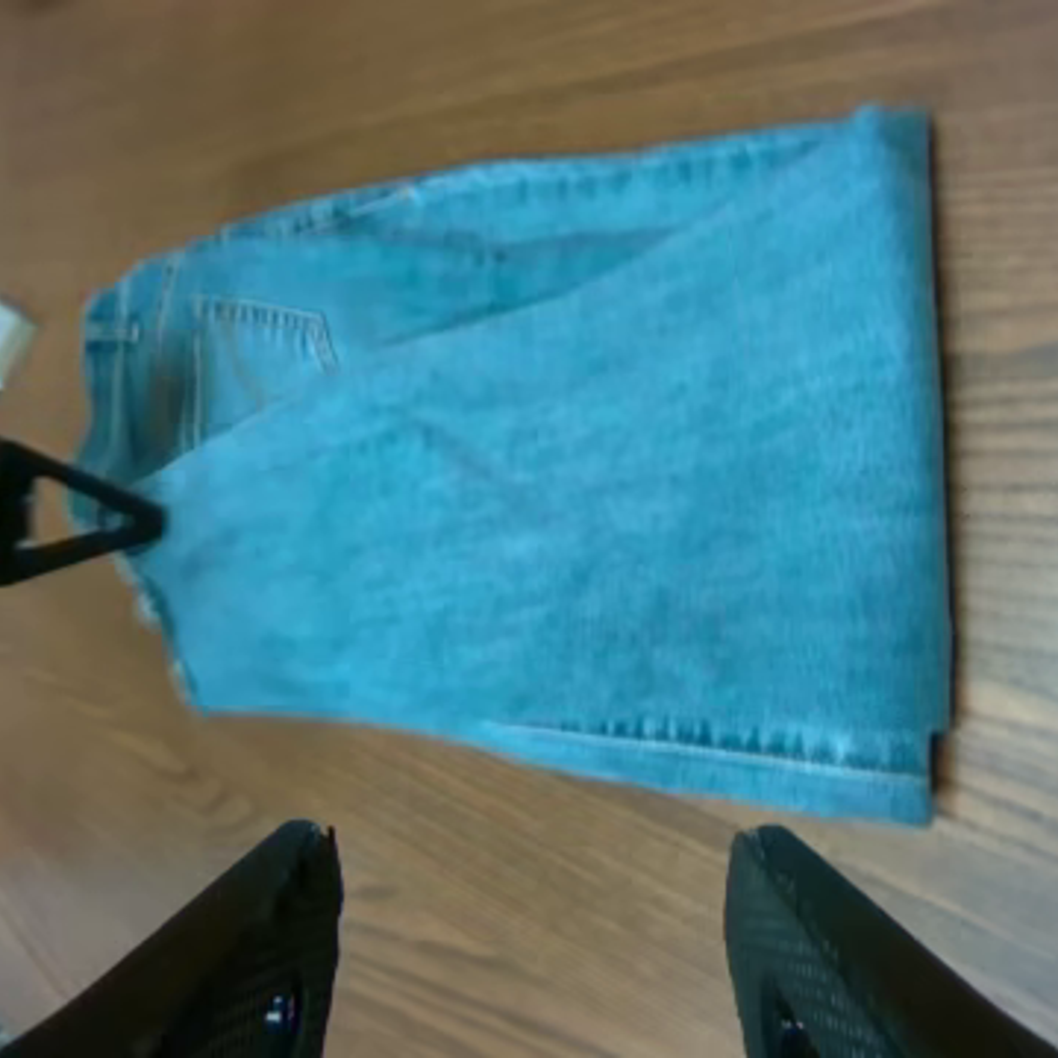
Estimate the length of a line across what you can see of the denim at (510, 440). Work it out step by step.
True size ≈ 25.7 cm
Opposite edges: (500, 162), (523, 758)
Size in pixels = √((523 - 500)² + (758 - 162)²) = 596 px
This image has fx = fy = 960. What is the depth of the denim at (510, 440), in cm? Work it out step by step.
Depth = focal length × true size / size in pixels = 960 × 25.7 / 596 = 41.4 cm
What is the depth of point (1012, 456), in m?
0.287
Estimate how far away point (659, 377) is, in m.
0.357
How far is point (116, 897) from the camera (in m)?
0.609
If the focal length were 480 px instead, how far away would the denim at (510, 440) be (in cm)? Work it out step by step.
Depth = focal length × true size / size in pixels = 480 × 25.7 / 596 = 20.7 cm
